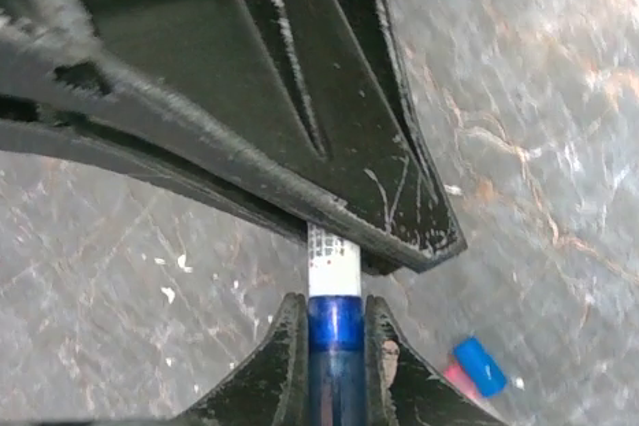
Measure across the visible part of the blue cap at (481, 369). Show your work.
Real span ≈ 3.1 cm
Edge pixels: (463, 343), (497, 390)
Span in the image = √((497 − 463)² + (390 − 343)²) = 58 px
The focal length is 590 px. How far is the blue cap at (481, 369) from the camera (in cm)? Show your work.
Depth = focal length × real span ÷ span in the image = 590 × 3.1 ÷ 58 = 31.5 cm
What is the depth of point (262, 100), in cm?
11.9
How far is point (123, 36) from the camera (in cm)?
10.7
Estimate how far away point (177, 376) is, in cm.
39.3
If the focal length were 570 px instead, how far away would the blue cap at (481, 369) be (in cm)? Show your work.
Depth = focal length × real span ÷ span in the image = 570 × 3.1 ÷ 58 = 30.5 cm
